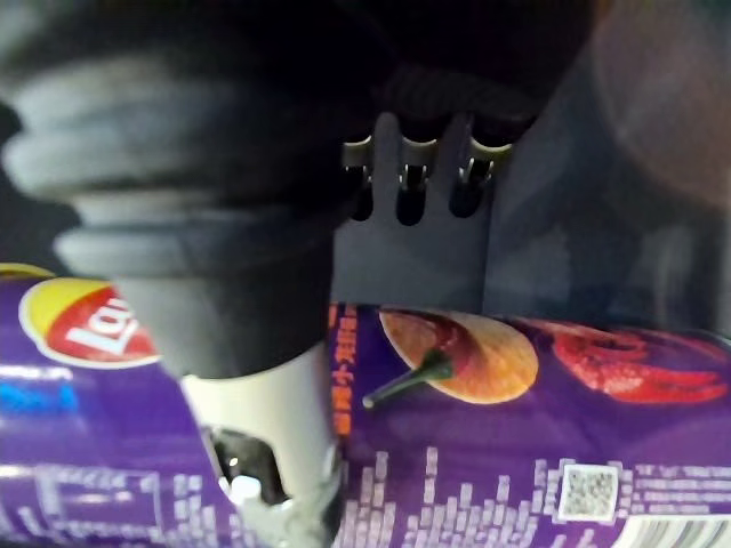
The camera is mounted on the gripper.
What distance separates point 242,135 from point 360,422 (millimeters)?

approx. 71 mm

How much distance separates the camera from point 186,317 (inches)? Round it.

approx. 2 in

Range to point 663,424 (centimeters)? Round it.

approx. 9 cm

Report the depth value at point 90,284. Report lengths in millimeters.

approx. 95 mm

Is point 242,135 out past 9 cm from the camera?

no

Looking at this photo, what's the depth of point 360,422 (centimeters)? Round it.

approx. 9 cm

